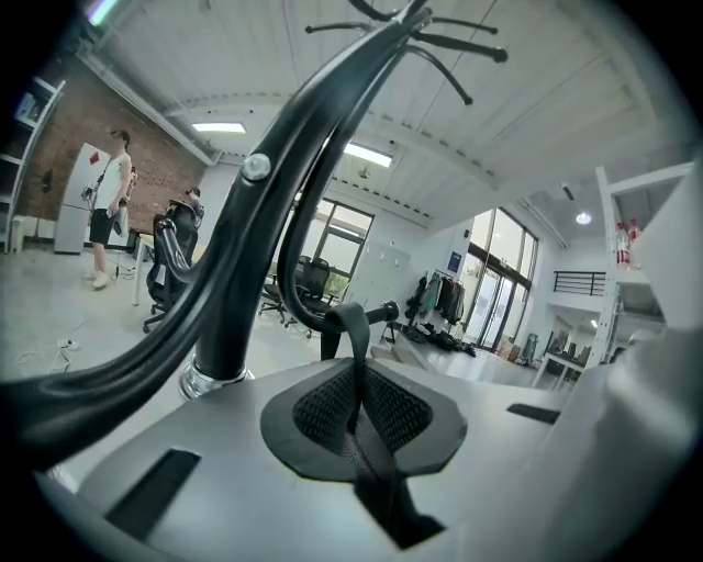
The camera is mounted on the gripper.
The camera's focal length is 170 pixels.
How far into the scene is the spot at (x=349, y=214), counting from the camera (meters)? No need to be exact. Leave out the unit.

3.64

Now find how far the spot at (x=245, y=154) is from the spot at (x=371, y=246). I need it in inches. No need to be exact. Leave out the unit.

144

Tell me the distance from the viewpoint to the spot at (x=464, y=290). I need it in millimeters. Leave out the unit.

3125

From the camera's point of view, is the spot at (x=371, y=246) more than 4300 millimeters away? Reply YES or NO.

NO

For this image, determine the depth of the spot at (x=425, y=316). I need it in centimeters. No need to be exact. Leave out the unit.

322

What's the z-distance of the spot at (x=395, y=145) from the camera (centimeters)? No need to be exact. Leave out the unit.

179

